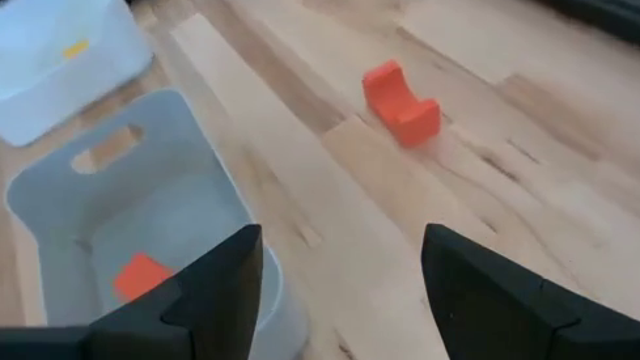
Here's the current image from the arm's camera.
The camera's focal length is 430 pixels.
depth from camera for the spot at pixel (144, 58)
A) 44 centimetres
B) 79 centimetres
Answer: A)
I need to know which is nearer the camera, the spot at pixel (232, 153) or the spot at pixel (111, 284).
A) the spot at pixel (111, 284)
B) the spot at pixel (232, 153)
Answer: A)
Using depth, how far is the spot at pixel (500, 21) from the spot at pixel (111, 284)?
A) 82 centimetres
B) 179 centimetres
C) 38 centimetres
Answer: C)
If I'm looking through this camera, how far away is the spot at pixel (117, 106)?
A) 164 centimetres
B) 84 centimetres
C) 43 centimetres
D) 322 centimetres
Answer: C)
